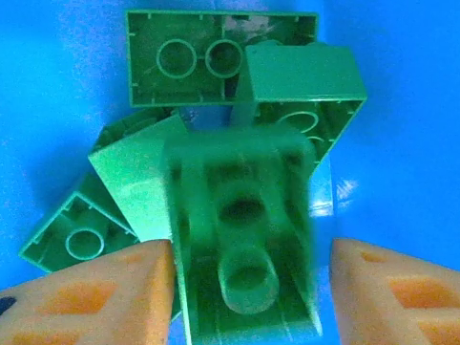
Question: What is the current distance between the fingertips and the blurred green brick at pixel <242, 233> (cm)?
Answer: approx 1.7 centimetres

